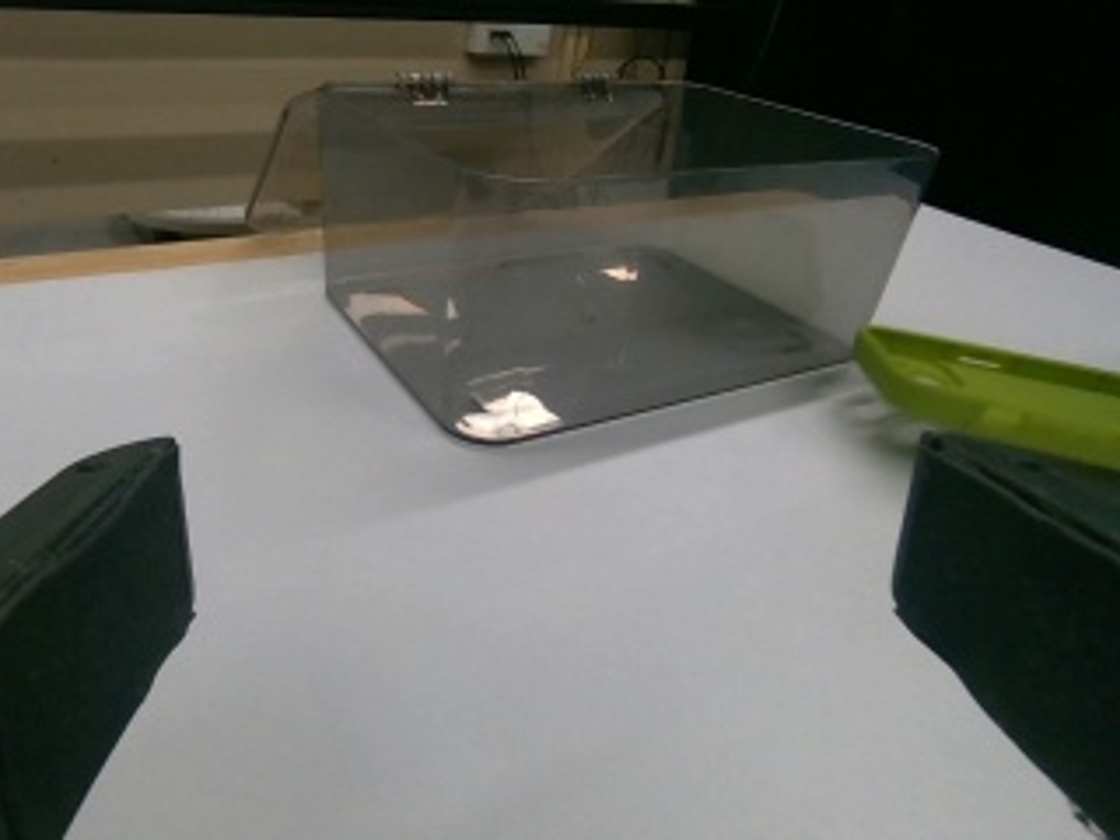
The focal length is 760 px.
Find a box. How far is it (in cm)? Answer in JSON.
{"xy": [614, 243], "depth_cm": 25.3}
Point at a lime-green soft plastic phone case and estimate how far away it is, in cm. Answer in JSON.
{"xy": [1079, 425], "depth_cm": 26.3}
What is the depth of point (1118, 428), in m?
0.261
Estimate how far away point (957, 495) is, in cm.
8.1
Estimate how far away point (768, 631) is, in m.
0.212
